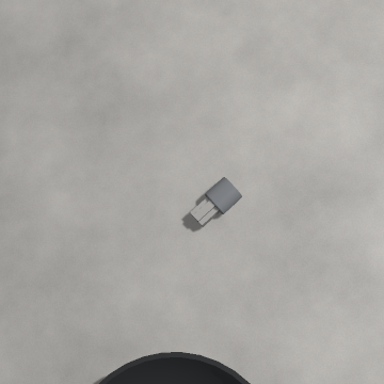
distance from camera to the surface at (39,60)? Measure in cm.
Around 46.3 centimeters.
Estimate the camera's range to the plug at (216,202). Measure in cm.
It's 40.6 centimeters away.
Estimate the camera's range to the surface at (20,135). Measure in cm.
45.1 centimeters, roughly.
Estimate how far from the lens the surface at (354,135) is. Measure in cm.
The depth is 41.9 centimeters.
